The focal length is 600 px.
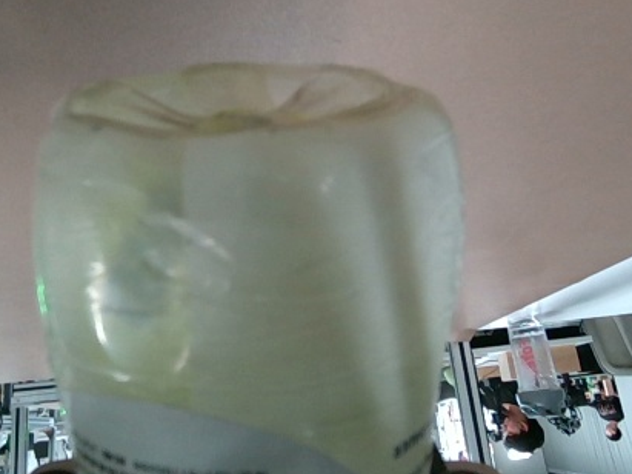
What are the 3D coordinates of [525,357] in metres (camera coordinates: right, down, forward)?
(0.454, 0.261, 1.298)

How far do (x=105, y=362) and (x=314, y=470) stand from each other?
0.04 meters

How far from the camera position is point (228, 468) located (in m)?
0.10

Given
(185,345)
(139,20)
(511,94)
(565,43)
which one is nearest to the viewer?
(185,345)

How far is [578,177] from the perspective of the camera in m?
0.42

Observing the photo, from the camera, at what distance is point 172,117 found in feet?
0.36

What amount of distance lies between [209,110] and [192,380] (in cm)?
8.6

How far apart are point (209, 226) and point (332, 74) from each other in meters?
0.15

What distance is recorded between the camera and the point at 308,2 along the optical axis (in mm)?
210

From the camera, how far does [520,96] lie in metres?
0.29

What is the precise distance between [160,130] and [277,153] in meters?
0.02

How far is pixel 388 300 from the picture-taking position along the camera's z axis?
4.40 inches

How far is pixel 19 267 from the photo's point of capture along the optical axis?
470 mm

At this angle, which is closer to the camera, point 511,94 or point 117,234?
point 117,234

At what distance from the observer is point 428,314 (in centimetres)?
12.1

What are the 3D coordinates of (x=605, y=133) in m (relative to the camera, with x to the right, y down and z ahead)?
(0.171, -0.061, 0.349)

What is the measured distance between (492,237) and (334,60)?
0.35m

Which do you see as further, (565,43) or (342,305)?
(565,43)

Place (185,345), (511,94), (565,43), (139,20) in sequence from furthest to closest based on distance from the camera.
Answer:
(511,94) > (565,43) > (139,20) > (185,345)

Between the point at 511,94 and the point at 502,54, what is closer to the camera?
the point at 502,54

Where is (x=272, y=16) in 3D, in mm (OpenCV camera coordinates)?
(-16, -81, 215)

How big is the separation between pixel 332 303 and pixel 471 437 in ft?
4.28

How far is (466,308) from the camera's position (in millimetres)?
969
